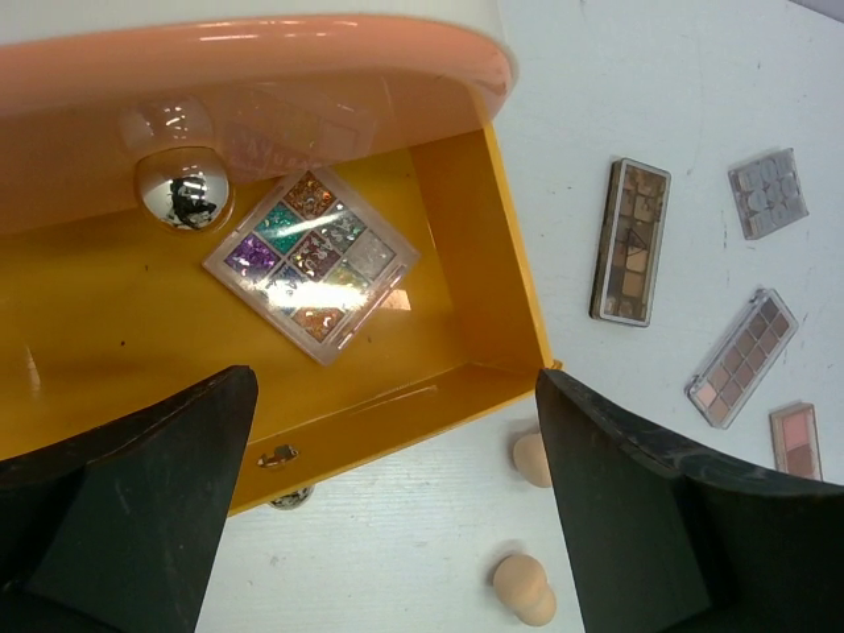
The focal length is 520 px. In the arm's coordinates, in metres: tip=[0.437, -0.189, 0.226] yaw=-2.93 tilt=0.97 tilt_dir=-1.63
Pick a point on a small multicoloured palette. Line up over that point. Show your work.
Small multicoloured palette: pixel (314, 260)
Where the gripper would land: (324, 363)
Offset right in the image: about -0.006 m
Offset up in the image: about 0.047 m
Image right, in the arm's axes = (cos(yaw), sin(yaw)) = (cos(-2.93), sin(-2.93)) = (-0.978, -0.210)
Image up, in the arm's axes = (-sin(yaw), cos(yaw)) = (0.210, -0.978)
Move = offset right * image right + offset up * image up = -0.006 * (-0.978, -0.210) + 0.047 * (0.210, -0.978) = (0.016, -0.045) m
Target = tip + move = (0.437, -0.189) + (0.016, -0.045) = (0.453, -0.234) m
Length of the move = sqrt(0.016^2 + (-0.045)^2) = 0.048 m
Lined up before the move (within 0.02 m)? 0.048 >= 0.02, so no
